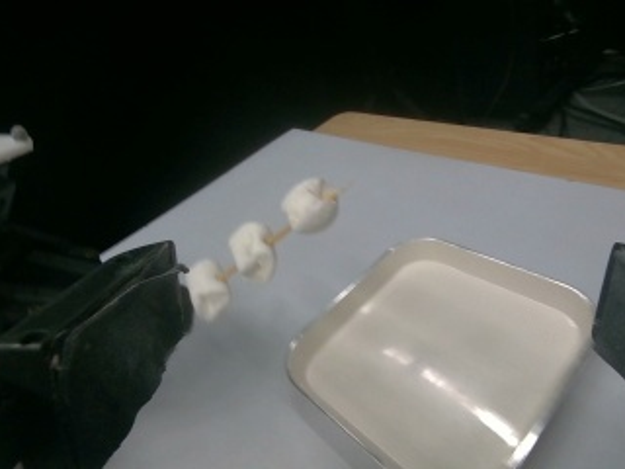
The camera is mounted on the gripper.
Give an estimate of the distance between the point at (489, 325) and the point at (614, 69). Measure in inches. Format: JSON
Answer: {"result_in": 78.2}
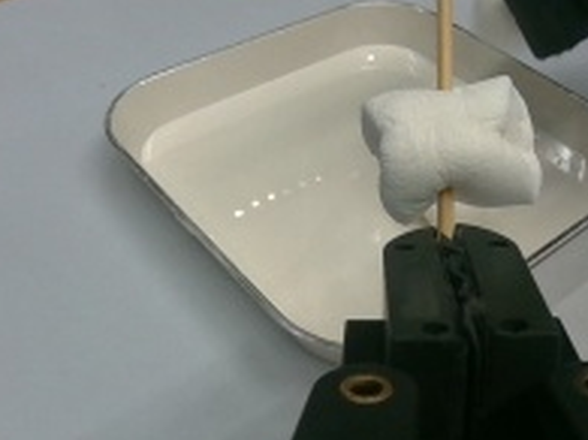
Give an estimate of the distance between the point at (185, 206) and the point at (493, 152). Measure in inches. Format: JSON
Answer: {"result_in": 5.4}
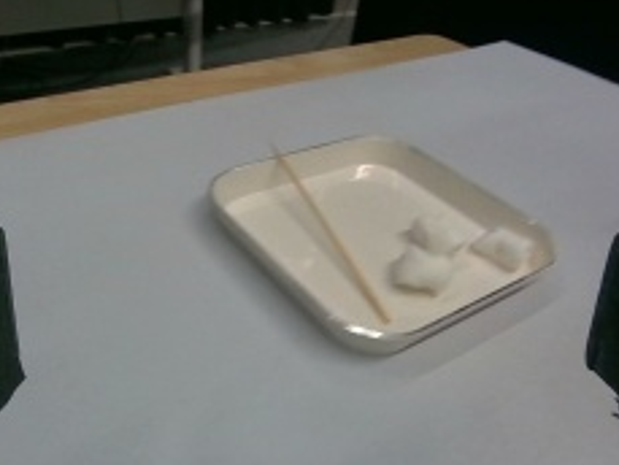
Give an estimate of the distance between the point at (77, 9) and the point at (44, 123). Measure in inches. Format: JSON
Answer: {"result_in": 55.4}
